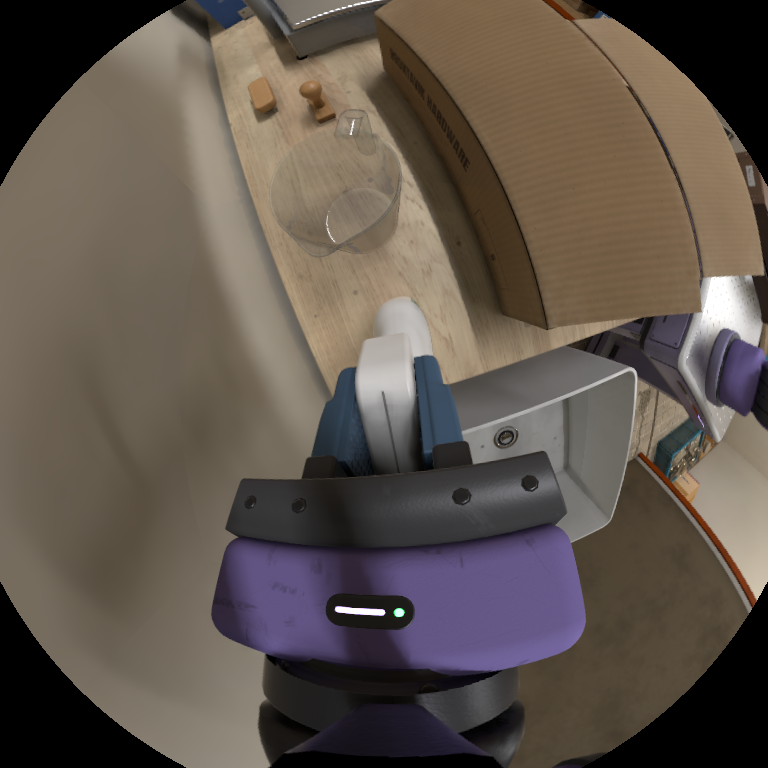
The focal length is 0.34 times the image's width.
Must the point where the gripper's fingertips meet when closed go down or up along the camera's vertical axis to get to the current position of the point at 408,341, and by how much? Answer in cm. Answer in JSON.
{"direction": "up", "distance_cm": 2.3}

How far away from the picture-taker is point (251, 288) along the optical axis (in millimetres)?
293

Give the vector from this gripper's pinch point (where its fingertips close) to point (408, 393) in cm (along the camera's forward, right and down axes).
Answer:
(-3.3, 0.4, 0.0)

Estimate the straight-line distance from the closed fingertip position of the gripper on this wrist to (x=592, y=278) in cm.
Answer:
19.4

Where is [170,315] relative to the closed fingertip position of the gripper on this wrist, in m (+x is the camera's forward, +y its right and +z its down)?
(0.031, -0.185, -0.061)

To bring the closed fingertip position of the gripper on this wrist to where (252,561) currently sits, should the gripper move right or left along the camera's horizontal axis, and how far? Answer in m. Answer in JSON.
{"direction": "left", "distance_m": 0.039}

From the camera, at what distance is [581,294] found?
0.554 feet

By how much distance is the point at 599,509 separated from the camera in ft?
1.91

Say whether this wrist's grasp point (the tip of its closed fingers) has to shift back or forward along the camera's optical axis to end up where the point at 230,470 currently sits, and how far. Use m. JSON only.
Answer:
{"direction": "forward", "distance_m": 0.056}

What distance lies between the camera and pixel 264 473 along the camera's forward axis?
227 millimetres

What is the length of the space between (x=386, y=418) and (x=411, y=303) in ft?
0.54

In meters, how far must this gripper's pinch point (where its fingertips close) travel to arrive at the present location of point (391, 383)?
0.03

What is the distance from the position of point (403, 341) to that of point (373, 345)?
1.4cm

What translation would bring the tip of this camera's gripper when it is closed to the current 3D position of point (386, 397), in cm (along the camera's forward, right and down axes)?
(-3.1, -0.4, 0.2)

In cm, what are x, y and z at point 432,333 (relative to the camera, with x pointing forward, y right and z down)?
(35.3, 6.7, -7.0)

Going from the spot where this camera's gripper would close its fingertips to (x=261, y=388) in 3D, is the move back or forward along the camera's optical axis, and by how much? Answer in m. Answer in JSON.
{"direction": "forward", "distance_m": 0.136}

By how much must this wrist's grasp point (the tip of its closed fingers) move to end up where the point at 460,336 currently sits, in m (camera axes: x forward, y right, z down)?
(0.219, 0.102, -0.070)

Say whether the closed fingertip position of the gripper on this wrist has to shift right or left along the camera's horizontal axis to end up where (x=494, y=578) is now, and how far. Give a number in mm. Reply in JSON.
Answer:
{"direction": "right", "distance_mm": 18}

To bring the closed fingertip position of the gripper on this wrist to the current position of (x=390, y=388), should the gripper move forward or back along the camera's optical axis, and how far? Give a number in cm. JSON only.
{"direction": "back", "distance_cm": 3.2}
